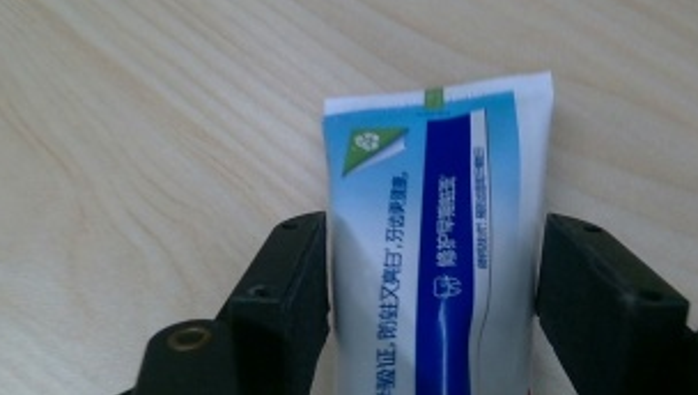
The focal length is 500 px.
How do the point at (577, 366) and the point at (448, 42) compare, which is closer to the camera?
The point at (577, 366).

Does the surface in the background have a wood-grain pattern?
Yes, the surface shows a light wood-grain pattern.

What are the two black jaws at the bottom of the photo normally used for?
They are used for gripping and holding objects.

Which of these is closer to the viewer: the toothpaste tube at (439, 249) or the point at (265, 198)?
The toothpaste tube at (439, 249).

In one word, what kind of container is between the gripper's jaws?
Tube

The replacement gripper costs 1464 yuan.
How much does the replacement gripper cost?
1464 yuan

